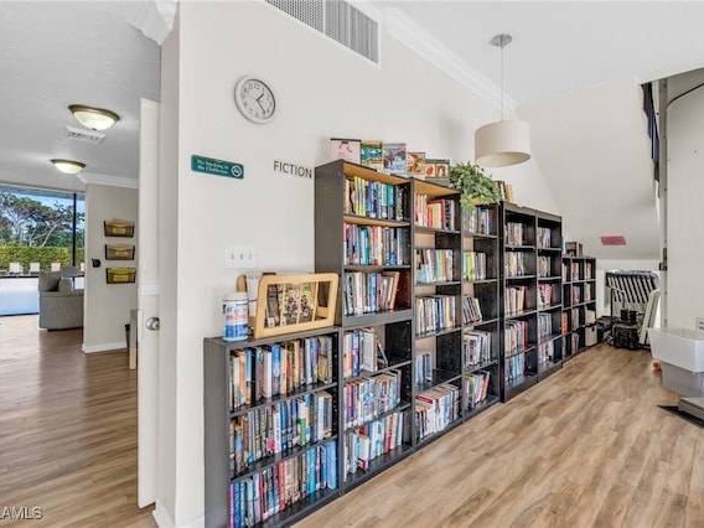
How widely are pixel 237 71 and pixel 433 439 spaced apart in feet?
8.53

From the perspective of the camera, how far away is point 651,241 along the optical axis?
5.49m

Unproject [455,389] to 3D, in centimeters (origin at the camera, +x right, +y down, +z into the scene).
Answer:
(79, 96, 284)

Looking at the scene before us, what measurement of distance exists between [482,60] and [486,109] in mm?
659

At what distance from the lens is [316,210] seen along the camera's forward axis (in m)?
2.24

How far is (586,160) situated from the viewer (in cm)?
477

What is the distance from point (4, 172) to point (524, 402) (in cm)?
836

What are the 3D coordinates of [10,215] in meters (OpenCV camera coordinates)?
(-7.03, -1.01, 7.69)

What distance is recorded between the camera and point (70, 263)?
838cm

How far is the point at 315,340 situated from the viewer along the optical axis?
1.99 m

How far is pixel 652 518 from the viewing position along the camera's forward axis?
72.0 inches

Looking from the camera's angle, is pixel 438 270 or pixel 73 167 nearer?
pixel 438 270

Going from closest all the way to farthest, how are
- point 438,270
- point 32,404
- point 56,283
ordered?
point 438,270
point 32,404
point 56,283

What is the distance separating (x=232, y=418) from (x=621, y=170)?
533 cm

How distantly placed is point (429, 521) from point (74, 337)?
21.8 feet

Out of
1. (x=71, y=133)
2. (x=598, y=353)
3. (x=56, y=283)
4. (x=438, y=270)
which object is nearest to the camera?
(x=438, y=270)

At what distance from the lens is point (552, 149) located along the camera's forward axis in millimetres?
4816

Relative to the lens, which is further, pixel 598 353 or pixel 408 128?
pixel 598 353

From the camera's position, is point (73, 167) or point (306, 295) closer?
point (306, 295)

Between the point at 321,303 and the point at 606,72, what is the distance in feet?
11.4

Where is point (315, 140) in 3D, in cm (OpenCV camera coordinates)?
(-22, -75, 228)

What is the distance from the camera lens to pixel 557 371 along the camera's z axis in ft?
13.8

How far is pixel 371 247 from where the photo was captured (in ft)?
7.54
